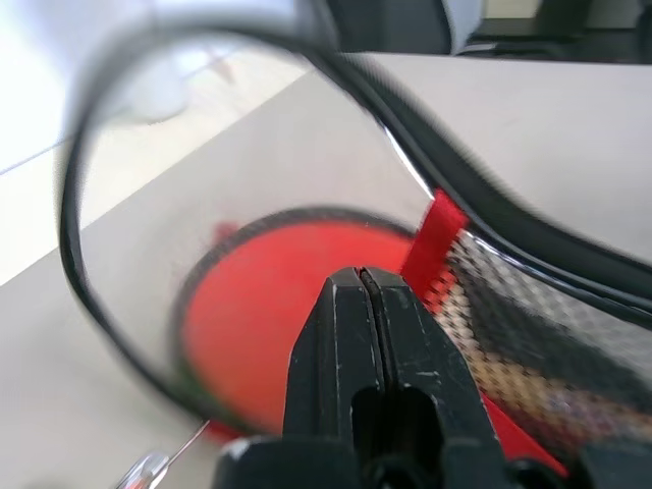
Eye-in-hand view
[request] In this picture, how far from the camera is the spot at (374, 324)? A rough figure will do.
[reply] 7 cm
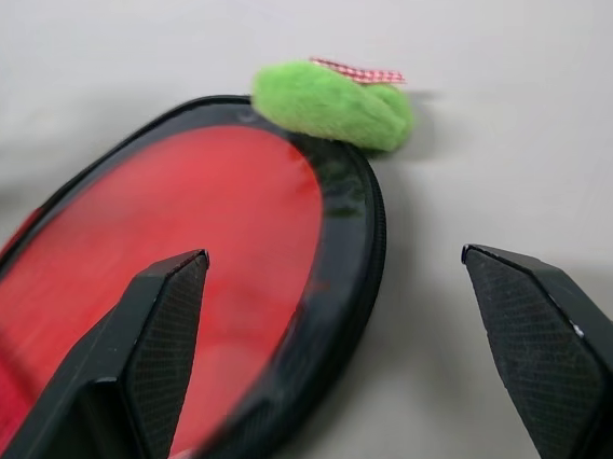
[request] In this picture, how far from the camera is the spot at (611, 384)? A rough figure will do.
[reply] 6 cm
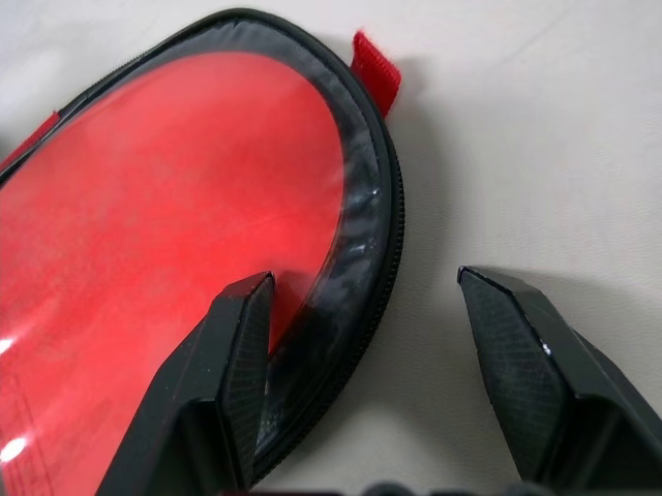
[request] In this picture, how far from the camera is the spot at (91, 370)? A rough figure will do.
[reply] 12 cm
